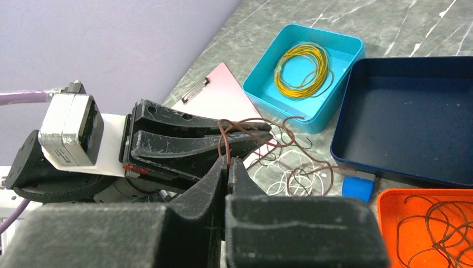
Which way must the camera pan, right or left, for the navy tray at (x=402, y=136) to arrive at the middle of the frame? right
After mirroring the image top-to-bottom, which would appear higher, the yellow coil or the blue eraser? the blue eraser
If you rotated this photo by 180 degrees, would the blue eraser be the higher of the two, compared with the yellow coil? yes
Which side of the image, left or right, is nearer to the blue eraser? right
